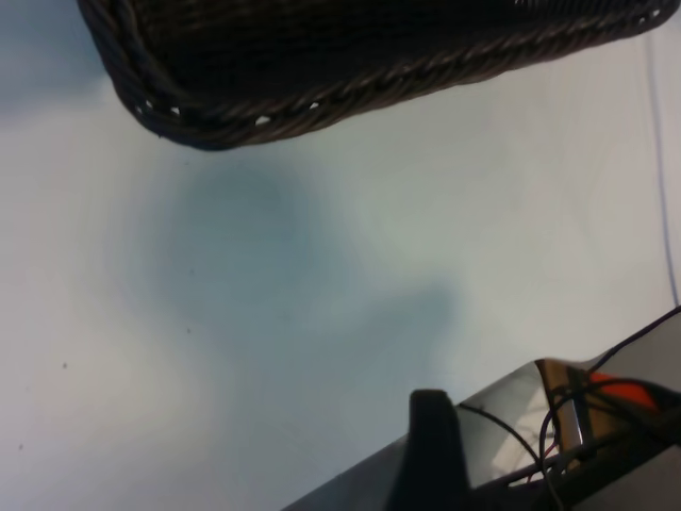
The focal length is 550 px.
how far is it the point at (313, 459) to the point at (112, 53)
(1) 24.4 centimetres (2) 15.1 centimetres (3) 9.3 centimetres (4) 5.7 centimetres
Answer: 1
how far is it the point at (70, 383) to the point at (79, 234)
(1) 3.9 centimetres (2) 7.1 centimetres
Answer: 2
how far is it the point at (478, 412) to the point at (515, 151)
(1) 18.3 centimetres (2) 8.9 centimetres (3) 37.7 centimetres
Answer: 1
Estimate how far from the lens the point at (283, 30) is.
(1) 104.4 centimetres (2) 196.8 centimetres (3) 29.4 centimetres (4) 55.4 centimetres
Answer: 3
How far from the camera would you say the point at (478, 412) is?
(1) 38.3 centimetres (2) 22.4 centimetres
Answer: 1
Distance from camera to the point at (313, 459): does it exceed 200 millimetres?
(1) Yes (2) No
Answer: 1
